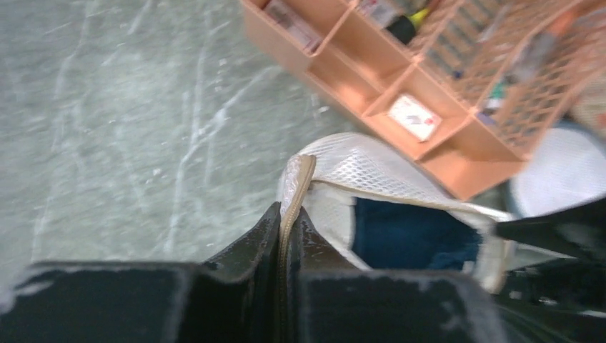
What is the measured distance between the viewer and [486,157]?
368 millimetres

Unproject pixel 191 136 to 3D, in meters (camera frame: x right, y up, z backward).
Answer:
(-0.126, 0.041, -0.348)

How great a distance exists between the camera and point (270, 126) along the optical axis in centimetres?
36.3

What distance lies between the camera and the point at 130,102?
33.6 centimetres

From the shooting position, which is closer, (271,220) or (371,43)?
(271,220)

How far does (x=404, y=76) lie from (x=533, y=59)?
0.236 metres

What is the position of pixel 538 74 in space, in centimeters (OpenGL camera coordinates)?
(30.6, 12.8, -39.5)

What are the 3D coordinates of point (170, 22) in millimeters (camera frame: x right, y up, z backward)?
(-146, 168, -340)

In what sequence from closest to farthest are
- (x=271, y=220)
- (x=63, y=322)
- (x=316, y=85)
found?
1. (x=63, y=322)
2. (x=271, y=220)
3. (x=316, y=85)

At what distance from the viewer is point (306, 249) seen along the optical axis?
9.0 cm

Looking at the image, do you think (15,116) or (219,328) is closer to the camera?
(219,328)

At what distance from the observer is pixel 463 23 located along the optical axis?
39.4 cm

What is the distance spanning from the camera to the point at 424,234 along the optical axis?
0.968 ft

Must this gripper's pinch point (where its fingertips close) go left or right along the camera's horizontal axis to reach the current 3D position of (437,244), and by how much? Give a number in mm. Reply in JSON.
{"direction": "right", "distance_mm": 135}

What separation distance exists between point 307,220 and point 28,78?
0.370 meters

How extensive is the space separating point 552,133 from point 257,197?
37.7cm

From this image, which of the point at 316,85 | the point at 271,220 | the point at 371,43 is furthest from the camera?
the point at 316,85

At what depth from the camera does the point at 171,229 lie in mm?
349

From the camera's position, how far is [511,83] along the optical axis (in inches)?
16.00

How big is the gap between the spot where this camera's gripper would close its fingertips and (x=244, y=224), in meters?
0.225

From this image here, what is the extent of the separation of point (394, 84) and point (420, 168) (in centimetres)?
11.3

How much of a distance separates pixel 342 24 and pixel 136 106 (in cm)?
23.8

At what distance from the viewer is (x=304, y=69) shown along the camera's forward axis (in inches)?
12.63

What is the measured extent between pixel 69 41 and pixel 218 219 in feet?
0.813

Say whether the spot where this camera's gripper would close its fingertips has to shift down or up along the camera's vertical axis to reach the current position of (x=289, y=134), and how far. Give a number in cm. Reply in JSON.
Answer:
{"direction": "up", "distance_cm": 6.3}

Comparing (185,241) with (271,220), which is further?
(185,241)

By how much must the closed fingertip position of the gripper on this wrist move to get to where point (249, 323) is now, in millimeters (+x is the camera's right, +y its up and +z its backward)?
(-3, -10, 93)
